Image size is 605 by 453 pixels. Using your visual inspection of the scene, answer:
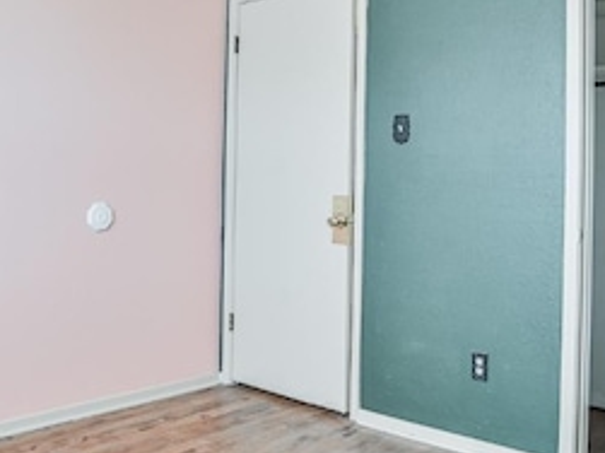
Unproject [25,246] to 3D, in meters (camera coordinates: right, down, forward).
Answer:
(-1.24, 0.08, 3.49)

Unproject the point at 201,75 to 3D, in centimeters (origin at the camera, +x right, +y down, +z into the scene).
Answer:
(-55, -84, 411)

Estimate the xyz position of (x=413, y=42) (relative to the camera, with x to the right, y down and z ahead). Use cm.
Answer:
(52, -86, 341)

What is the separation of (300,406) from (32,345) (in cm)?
133

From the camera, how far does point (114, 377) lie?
3.86 m

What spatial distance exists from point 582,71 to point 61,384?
2719mm

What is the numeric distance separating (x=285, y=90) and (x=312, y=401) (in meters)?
1.60

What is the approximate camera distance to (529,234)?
3.07 meters

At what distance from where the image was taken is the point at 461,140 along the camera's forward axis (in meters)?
3.26

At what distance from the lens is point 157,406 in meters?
3.94

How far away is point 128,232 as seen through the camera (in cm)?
386

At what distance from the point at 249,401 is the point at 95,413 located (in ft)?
2.51

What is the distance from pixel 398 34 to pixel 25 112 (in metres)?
1.75

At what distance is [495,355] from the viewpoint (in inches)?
126

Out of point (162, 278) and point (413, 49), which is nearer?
point (413, 49)

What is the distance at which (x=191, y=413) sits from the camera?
384cm

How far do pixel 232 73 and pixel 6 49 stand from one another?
125cm

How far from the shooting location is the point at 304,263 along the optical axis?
12.8ft

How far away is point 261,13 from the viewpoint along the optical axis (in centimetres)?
402

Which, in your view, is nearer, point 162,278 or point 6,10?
point 6,10
